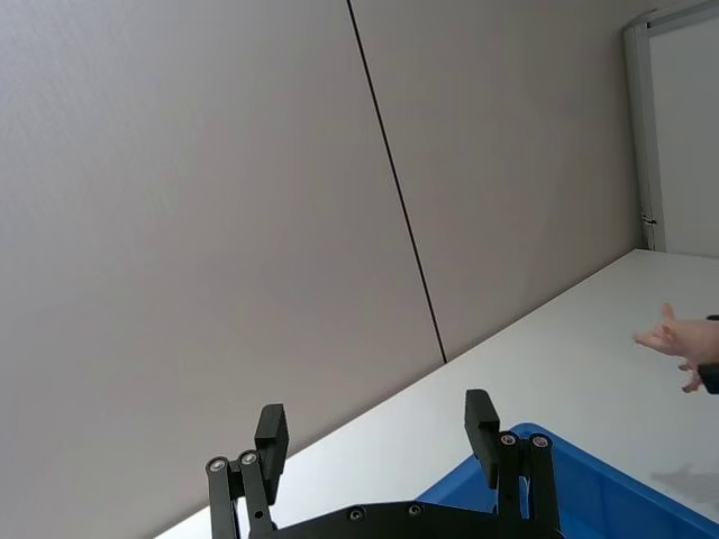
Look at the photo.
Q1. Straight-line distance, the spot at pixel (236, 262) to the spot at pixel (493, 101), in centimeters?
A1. 39.7

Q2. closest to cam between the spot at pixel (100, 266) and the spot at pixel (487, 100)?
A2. spot at pixel (100, 266)

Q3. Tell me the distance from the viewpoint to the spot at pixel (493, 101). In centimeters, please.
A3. 59.2

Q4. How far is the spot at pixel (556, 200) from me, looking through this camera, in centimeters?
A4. 67.4

